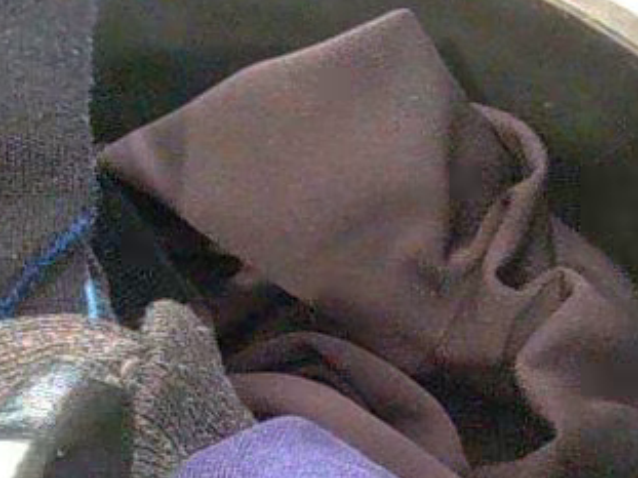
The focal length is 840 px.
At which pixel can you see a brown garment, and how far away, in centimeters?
[421, 249], 16.4 centimeters

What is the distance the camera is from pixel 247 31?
20.4 cm

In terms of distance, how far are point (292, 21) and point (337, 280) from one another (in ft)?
0.231

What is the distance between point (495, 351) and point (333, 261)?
0.118ft

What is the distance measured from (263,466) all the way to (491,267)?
0.272 ft

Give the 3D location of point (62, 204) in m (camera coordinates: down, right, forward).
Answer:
(-0.006, -0.044, 0.145)

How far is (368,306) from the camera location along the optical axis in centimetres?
16.3

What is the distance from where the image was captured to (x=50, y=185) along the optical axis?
14.2 cm

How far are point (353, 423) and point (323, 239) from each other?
0.042 meters

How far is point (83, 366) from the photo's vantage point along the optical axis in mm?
99

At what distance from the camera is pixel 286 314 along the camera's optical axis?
16.8 cm

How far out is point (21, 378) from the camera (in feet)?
0.326

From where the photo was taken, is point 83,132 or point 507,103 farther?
point 507,103

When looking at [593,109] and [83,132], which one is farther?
[593,109]

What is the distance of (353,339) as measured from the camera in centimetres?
16.3

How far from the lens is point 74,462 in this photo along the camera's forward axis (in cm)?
8.0

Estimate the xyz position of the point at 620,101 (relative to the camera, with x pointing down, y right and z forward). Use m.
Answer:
(-0.029, 0.064, 0.179)

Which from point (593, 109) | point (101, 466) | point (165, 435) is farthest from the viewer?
point (593, 109)
